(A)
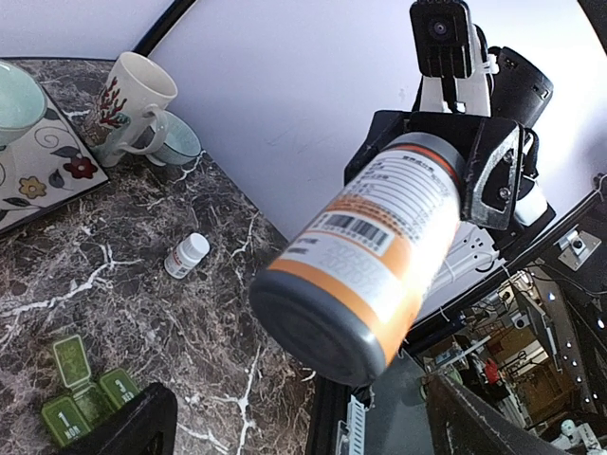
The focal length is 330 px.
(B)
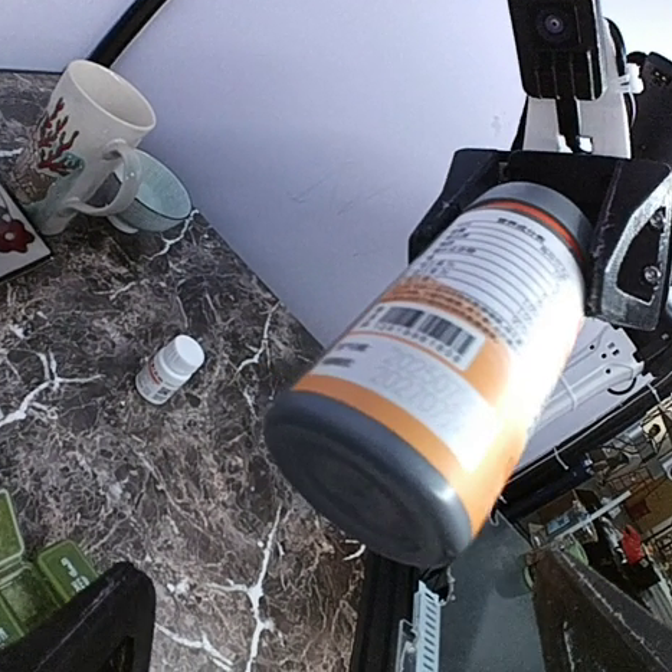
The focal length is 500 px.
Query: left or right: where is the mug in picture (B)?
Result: Left
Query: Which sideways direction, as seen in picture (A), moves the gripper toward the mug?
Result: Left
